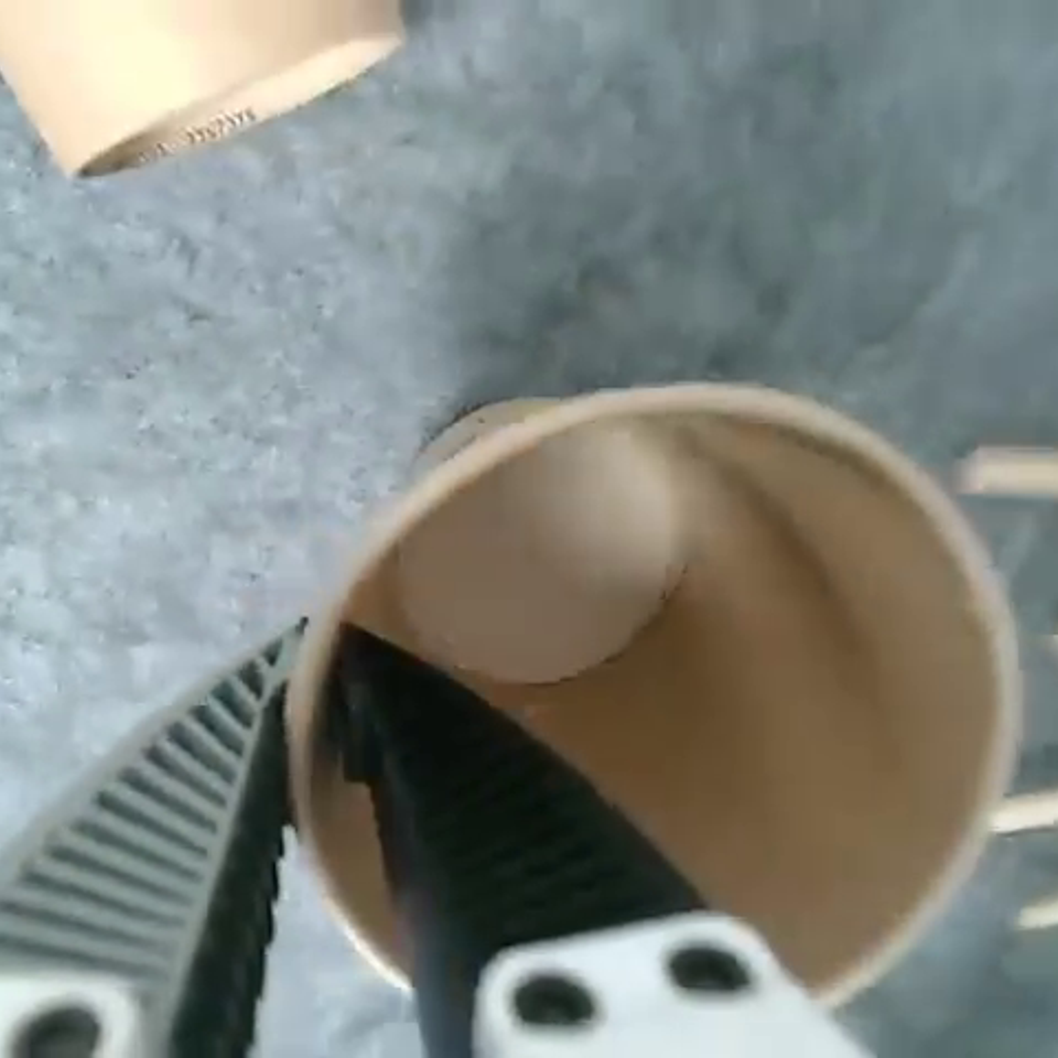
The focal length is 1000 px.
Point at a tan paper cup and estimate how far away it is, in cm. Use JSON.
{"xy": [646, 527], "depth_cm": 17.2}
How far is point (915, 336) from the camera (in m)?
0.171
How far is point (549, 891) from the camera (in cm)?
8.6
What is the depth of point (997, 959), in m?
0.201
